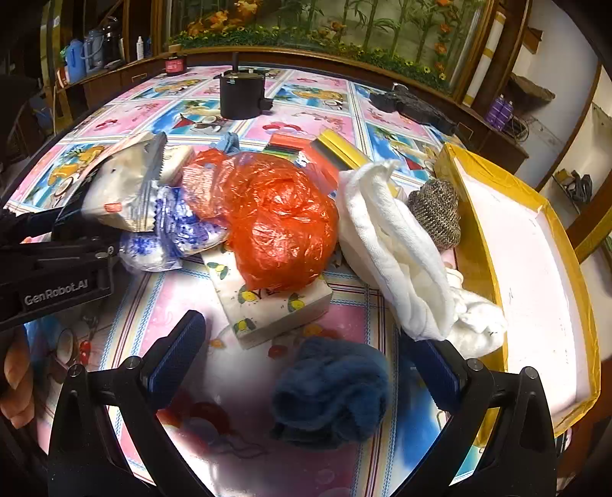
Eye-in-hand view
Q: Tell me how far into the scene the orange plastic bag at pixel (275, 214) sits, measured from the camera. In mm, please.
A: 93 millimeters
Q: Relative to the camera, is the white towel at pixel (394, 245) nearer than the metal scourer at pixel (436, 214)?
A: yes
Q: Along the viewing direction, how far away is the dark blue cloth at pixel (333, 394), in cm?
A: 7.3 centimeters
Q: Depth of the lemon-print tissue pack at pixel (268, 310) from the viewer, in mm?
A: 104 millimeters
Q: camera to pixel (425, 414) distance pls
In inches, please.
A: 4.0 inches
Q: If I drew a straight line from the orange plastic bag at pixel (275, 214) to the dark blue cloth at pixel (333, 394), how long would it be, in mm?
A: 72 millimeters
